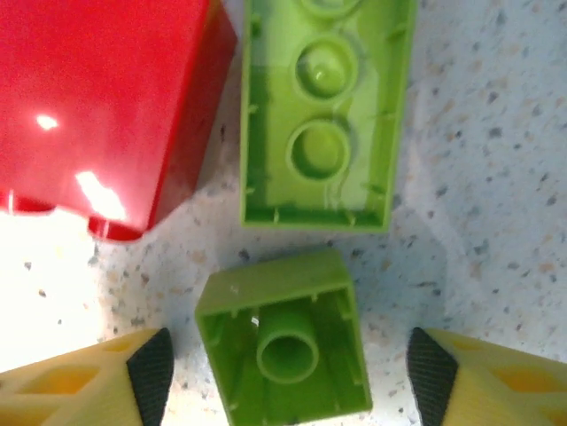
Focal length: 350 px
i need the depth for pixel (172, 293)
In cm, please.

9.1

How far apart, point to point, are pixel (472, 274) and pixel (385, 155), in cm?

4.5

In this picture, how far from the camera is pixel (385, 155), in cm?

7.2

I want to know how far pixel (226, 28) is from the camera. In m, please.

0.061

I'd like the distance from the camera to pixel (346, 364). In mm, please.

78

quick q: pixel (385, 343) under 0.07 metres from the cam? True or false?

False

